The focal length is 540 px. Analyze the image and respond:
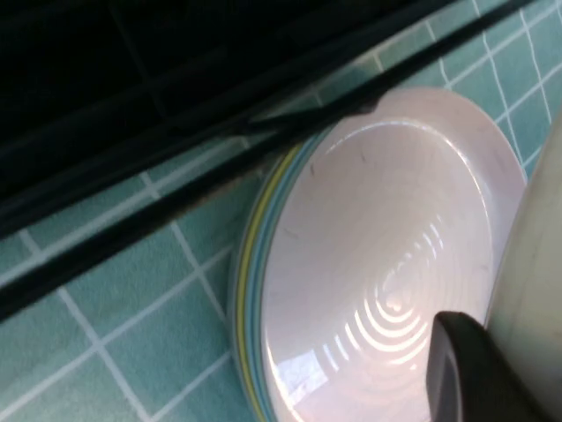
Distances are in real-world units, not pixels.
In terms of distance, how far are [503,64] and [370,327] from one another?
200mm

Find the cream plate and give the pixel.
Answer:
(537, 265)

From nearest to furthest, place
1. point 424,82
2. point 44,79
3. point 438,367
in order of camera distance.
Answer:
point 438,367 < point 44,79 < point 424,82

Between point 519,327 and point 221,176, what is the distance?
0.15 metres

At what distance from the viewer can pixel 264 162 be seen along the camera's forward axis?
240mm

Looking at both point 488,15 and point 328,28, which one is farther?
point 488,15

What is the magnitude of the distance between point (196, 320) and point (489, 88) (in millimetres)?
236

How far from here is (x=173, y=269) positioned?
21.7 cm

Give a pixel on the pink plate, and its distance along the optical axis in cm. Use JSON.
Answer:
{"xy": [378, 255], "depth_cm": 26.7}

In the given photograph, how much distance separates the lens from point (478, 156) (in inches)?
11.69

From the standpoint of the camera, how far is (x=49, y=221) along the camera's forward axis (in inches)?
7.45

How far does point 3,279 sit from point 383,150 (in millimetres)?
171

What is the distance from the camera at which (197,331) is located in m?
0.22

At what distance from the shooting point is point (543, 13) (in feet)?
1.24

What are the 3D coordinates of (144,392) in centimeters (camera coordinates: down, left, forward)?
(7.1, 5.3, 21.0)

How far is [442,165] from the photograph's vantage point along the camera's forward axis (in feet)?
0.95

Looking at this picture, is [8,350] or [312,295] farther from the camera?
[312,295]

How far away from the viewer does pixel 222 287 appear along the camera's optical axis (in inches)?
9.05

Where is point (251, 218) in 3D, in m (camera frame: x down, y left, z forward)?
(0.003, 0.011, 0.211)
